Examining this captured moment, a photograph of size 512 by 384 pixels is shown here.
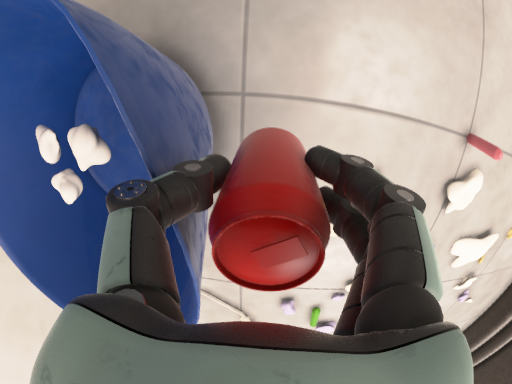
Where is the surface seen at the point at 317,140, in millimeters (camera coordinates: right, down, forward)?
(132, -111, 454)

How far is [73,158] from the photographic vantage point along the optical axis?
48.6 cm

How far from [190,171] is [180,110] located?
112 millimetres

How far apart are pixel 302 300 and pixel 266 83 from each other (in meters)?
0.73

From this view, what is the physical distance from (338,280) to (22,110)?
40.68 inches

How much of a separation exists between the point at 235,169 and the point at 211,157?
0.078 feet

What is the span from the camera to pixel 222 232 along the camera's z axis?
9.4 centimetres

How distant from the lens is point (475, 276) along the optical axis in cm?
61.7

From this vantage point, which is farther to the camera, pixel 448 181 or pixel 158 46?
pixel 448 181

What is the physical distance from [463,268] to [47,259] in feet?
4.85

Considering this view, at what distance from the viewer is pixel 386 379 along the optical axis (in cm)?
2.1

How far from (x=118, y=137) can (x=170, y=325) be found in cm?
58.8

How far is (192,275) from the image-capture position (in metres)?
0.16

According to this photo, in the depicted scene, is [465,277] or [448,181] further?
[465,277]

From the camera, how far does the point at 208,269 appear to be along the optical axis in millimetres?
704

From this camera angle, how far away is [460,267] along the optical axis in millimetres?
624

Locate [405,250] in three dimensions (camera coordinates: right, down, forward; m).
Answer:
(0.044, 0.017, 0.053)

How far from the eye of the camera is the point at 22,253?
31.0 cm

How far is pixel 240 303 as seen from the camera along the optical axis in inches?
31.40

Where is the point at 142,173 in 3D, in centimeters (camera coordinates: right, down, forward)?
(-30.1, -4.9, 53.3)

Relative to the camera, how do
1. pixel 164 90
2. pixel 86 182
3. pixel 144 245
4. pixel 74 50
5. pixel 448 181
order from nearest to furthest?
1. pixel 144 245
2. pixel 164 90
3. pixel 74 50
4. pixel 448 181
5. pixel 86 182

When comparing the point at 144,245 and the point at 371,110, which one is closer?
the point at 144,245

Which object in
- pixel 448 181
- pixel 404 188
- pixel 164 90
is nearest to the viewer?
pixel 404 188
